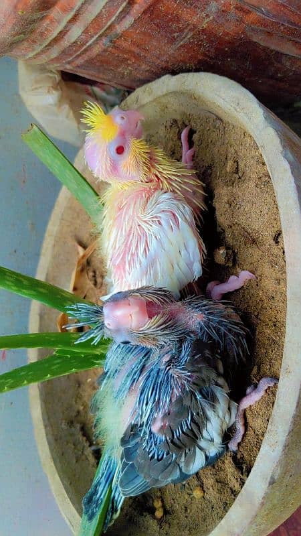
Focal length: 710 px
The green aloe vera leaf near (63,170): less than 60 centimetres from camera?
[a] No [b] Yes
b
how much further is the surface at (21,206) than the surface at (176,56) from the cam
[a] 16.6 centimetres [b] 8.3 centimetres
a
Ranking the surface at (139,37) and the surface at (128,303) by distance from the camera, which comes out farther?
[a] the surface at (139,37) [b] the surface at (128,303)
a
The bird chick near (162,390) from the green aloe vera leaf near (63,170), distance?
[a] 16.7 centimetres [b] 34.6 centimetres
a
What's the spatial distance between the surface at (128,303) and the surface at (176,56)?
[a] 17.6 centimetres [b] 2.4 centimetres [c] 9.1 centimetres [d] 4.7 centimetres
a
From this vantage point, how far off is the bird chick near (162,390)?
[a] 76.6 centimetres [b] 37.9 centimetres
b
